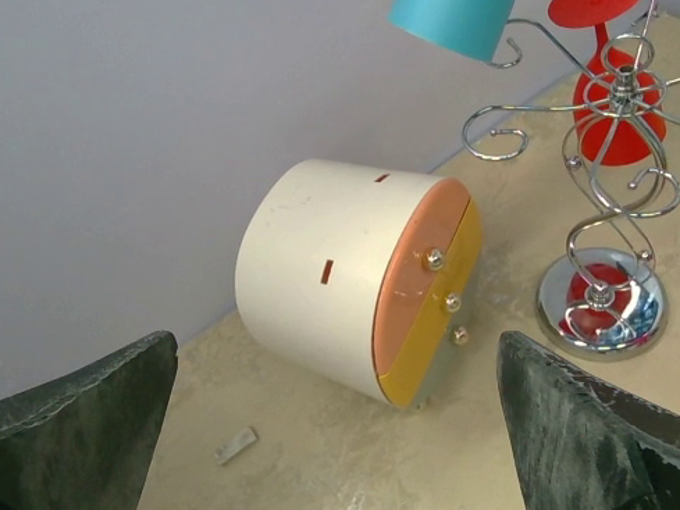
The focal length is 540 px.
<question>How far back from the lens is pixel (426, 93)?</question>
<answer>That's 77.8cm.</answer>
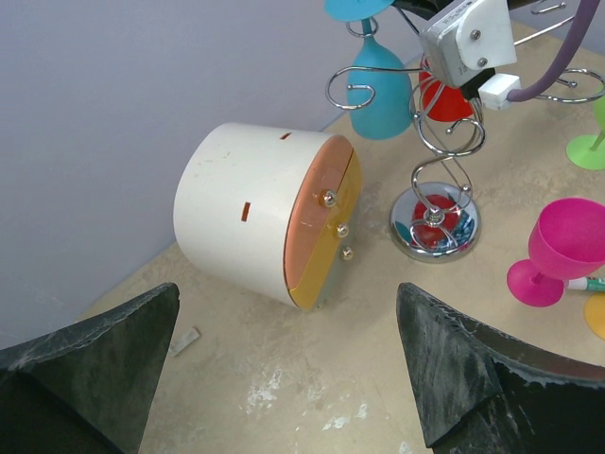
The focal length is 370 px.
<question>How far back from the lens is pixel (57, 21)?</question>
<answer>That's 41.8cm.</answer>
